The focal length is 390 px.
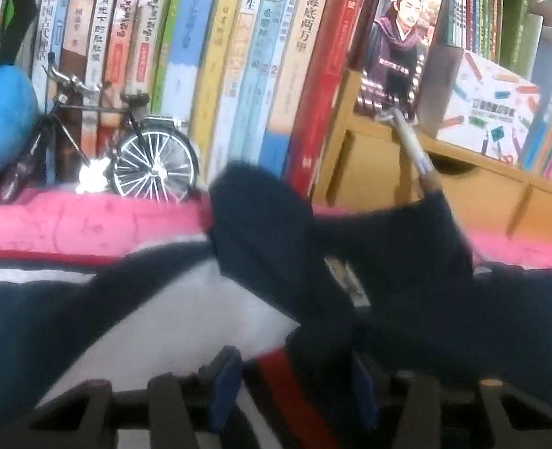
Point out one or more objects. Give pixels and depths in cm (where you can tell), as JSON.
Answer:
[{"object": "model bicycle", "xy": [109, 150], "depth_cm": 27.3}, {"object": "white panel", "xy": [204, 313], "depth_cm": 17.2}, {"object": "pink blanket", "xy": [36, 224], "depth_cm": 23.1}, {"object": "phone", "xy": [401, 35], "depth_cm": 32.5}, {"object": "navy garment", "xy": [482, 324]}]

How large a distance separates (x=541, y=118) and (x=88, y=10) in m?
0.480

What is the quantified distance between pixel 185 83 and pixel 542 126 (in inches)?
15.76

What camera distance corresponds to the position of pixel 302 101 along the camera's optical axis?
32.6 centimetres

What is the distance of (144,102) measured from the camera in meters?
0.292

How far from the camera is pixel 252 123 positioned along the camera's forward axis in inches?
13.22

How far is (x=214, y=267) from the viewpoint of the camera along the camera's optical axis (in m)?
0.198

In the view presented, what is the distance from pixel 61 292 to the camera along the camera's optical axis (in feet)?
0.518

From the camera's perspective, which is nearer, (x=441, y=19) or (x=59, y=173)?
(x=59, y=173)

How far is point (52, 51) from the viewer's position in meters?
0.249

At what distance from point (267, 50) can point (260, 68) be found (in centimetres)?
1.6

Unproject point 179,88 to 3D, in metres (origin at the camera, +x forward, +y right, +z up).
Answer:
(0.317, -0.083, 0.117)

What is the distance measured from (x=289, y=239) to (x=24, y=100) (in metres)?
0.199

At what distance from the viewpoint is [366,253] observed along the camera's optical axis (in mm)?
267

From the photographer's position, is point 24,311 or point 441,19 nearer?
point 24,311

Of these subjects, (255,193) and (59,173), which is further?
(59,173)

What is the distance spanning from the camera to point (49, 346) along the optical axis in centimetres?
13.1

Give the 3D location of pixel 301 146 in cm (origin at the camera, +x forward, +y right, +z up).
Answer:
(32.9, 2.1, 6.6)
